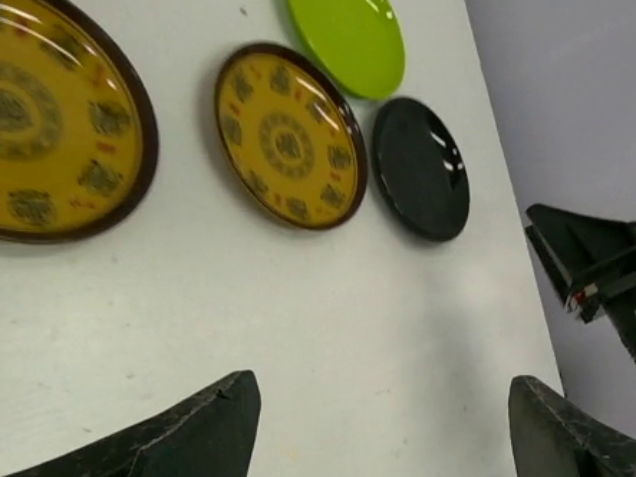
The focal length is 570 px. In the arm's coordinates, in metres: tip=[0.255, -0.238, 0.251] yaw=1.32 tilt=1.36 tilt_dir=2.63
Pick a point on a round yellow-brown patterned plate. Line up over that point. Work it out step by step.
Round yellow-brown patterned plate: at (289, 130)
Where the gripper would land: (46, 451)
Offset right in the picture ~ 0.118 m
Offset up in the picture ~ 0.266 m
Picture right, in the arm's axes = (cos(yaw), sin(yaw)) = (cos(1.32), sin(1.32)) = (0.248, 0.969)
Picture up, in the arm's axes = (-sin(yaw), cos(yaw)) = (-0.969, 0.248)
Move = offset right * picture right + offset up * picture up = 0.118 * (0.248, 0.969) + 0.266 * (-0.969, 0.248) = (-0.228, 0.180) m
New position = tip + move = (0.255, -0.238) + (-0.228, 0.180) = (0.027, -0.058) m
Distance to move = sqrt((-0.228)**2 + 0.180**2) = 0.290 m
Lined up to begin with (within 0.02 m)? 0.290 >= 0.02, so no
